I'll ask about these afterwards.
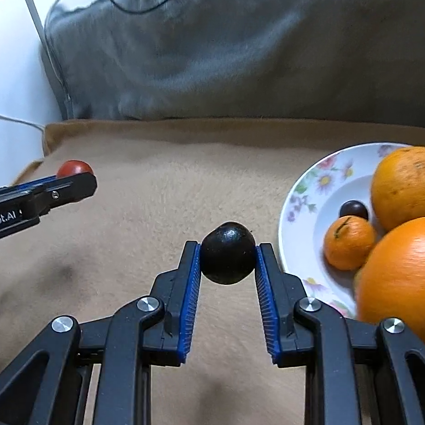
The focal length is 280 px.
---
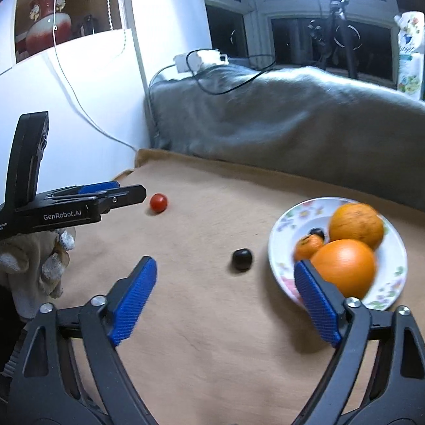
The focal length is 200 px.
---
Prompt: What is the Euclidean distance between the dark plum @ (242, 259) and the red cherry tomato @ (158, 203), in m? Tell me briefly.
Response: Around 0.182 meters.

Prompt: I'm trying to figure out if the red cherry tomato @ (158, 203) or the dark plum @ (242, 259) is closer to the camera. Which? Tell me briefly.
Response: Looks like the dark plum.

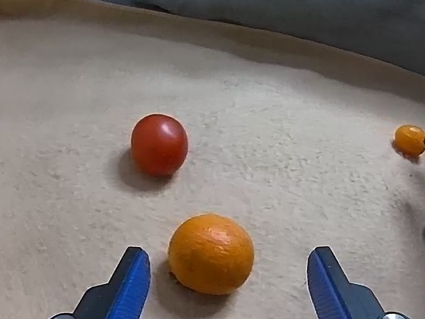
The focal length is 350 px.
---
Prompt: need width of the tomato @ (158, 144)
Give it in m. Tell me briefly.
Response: Approximately 0.030 meters.

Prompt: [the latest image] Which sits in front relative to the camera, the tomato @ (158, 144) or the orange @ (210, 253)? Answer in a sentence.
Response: The orange is in front.

